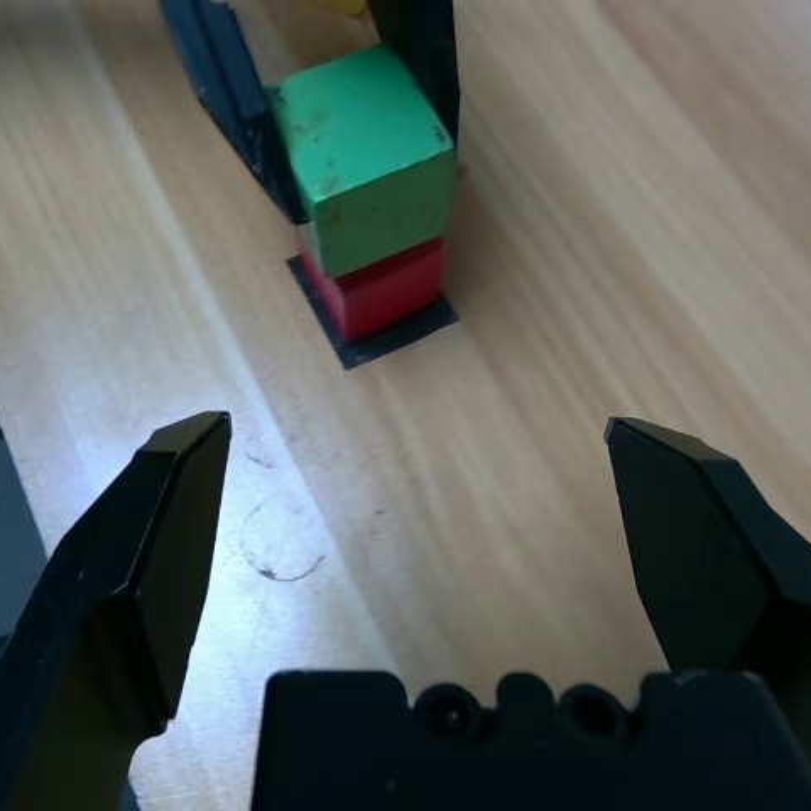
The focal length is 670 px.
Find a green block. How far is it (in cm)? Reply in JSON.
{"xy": [369, 147], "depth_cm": 17.2}
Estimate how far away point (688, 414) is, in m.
0.244
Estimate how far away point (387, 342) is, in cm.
25.2
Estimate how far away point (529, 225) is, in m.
0.268
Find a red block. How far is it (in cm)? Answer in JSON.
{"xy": [374, 296], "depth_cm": 22.9}
